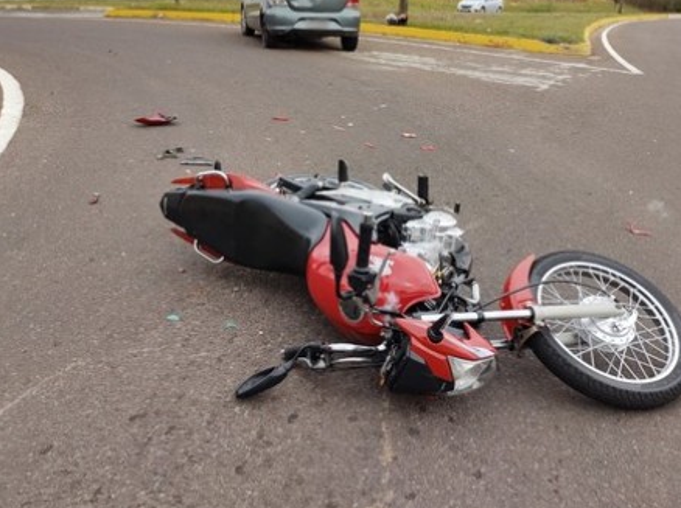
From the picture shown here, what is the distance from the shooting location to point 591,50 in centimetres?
1471

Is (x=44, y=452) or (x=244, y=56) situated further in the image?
(x=244, y=56)

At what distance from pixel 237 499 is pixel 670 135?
6257 millimetres

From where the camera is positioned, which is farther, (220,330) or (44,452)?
(220,330)

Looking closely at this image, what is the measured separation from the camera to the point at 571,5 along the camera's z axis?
4650 centimetres

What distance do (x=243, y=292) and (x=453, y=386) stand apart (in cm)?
130

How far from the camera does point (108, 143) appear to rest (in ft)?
19.8

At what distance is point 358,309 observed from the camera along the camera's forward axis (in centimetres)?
273

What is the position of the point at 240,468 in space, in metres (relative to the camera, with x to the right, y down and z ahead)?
(-0.32, 0.69, 2.34)

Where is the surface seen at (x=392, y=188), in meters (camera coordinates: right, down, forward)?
(0.26, -0.33, 3.65)

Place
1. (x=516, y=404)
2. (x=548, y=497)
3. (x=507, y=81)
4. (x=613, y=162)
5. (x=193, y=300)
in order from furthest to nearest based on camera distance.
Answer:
(x=507, y=81) → (x=613, y=162) → (x=193, y=300) → (x=516, y=404) → (x=548, y=497)

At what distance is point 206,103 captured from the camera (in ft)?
25.2

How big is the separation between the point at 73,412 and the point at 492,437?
147 centimetres

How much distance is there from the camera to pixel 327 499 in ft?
7.35

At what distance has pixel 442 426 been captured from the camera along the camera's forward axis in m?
2.59

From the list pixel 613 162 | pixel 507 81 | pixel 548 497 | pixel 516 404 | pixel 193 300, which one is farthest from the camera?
pixel 507 81

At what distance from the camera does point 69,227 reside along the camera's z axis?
13.8 ft

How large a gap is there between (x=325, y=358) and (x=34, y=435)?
3.44ft

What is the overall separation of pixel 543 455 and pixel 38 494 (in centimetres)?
161

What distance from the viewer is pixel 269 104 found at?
7754 millimetres

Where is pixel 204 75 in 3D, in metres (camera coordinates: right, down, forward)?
(-1.80, -2.37, 9.51)

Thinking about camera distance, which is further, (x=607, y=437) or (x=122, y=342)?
(x=122, y=342)

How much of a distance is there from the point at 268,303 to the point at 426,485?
1.33 meters
